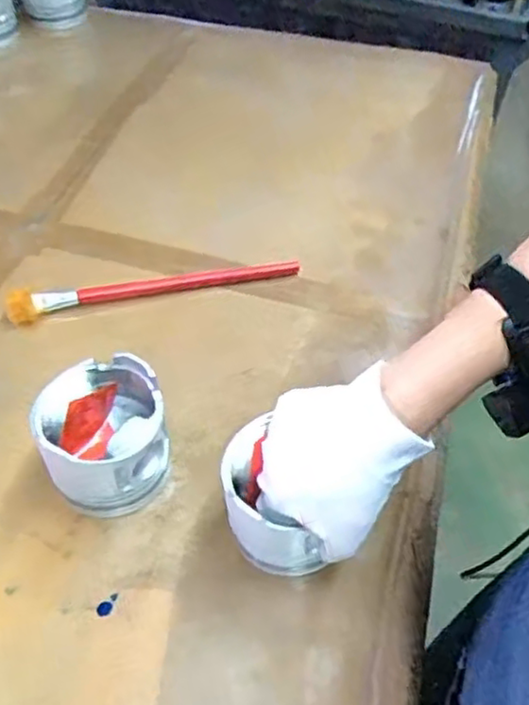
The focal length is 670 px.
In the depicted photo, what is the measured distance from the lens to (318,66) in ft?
3.194

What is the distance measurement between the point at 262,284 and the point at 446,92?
0.499 metres

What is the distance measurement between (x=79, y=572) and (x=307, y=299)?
32.8 centimetres

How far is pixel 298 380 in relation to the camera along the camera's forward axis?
62.7 cm

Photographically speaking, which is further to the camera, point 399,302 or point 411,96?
point 411,96

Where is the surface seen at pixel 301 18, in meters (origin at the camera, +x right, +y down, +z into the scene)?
(0.090, -0.810, 1.609)

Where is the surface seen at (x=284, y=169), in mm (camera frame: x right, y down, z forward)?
(26, -236, 862)

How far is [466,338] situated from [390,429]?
70mm

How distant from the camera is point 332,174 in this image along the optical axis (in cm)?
84.3

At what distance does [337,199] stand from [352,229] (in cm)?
5.6

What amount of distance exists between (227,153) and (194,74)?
14.8cm

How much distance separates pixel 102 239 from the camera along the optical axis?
2.326ft

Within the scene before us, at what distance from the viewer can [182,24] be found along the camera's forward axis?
103.8 centimetres

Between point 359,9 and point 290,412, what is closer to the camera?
point 290,412

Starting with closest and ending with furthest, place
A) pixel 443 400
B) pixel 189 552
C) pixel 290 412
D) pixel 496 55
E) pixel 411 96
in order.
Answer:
pixel 443 400
pixel 290 412
pixel 189 552
pixel 411 96
pixel 496 55

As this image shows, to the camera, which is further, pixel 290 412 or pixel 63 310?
pixel 63 310

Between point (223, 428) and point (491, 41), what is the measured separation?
1337 millimetres

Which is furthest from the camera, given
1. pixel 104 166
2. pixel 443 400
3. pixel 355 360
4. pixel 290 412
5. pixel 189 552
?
pixel 104 166

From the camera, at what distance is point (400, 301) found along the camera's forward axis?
674 millimetres

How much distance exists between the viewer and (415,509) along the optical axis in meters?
0.519

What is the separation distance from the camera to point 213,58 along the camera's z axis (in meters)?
0.991

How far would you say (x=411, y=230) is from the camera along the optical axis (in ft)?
2.505

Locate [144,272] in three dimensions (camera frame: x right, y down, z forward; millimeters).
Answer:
(-126, -84, 707)
